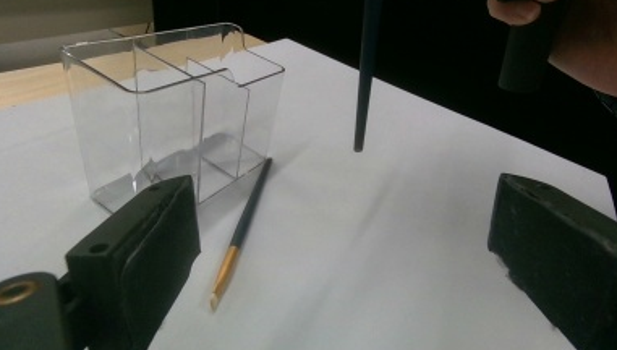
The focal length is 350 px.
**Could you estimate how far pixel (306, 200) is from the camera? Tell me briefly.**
From the viewpoint of this photo, pixel (306, 200) is 28.2 cm away.

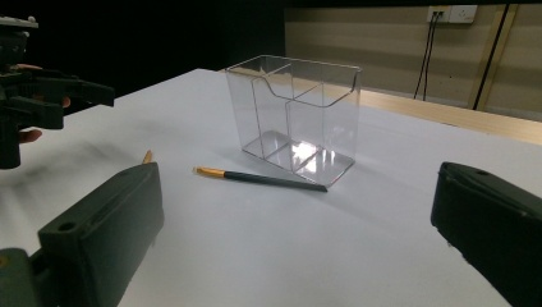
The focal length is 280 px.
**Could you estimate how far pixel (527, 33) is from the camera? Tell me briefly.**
From the viewpoint of this photo, pixel (527, 33) is 106.8 cm away.

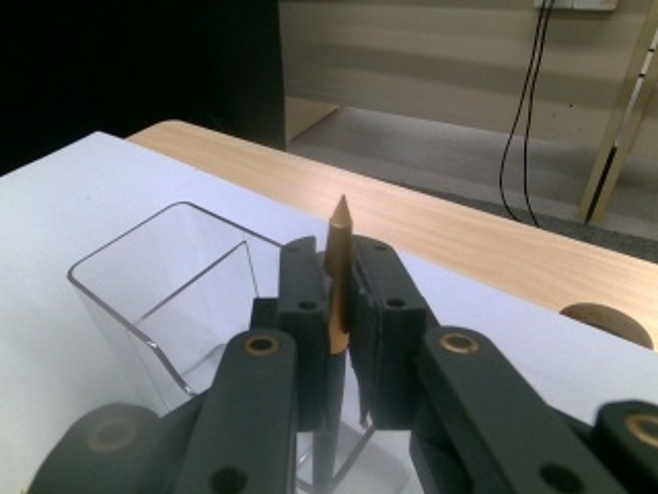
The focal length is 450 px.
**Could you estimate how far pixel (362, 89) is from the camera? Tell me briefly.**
From the viewpoint of this photo, pixel (362, 89) is 155.9 cm away.

